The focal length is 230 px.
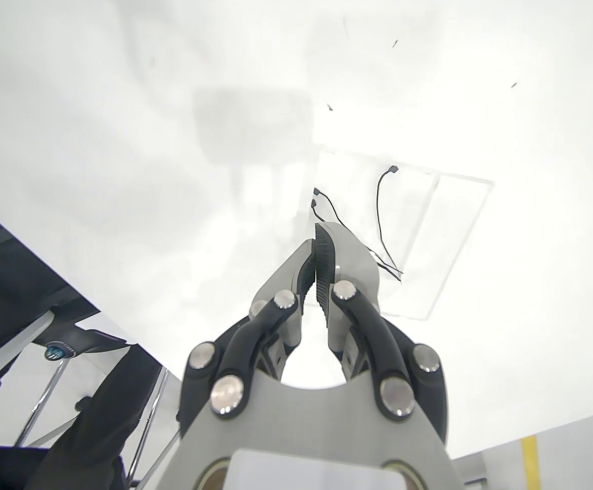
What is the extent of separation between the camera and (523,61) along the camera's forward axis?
4.44 inches

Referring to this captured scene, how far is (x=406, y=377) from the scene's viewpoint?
6.1 cm

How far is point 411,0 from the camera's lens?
0.349 feet

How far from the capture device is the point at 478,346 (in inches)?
8.11

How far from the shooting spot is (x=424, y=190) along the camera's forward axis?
147 mm

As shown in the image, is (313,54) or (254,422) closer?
(254,422)

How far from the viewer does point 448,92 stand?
0.12 metres

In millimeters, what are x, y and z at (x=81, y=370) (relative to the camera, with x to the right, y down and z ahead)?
(-1042, 608, 1225)

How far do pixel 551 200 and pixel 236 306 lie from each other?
25.2 centimetres

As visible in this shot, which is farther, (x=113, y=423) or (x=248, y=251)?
(x=113, y=423)

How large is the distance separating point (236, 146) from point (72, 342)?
2.516 ft

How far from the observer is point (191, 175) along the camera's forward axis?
15.1 centimetres

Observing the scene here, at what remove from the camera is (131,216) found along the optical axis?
6.52 inches

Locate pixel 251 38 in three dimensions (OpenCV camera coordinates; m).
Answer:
(-0.024, -0.111, 0.118)

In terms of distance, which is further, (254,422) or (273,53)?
(273,53)

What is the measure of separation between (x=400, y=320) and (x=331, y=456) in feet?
0.56

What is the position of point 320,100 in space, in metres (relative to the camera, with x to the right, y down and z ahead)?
(0.015, -0.086, 0.128)

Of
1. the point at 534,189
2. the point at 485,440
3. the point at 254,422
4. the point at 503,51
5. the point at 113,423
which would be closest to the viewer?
the point at 254,422

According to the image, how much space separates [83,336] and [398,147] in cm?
82.3

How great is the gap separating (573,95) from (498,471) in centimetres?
252.5

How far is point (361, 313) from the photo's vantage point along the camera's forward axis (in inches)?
3.06

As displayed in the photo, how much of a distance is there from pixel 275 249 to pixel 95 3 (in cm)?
16.2

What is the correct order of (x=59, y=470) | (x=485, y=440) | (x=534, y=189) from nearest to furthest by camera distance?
(x=534, y=189) → (x=485, y=440) → (x=59, y=470)
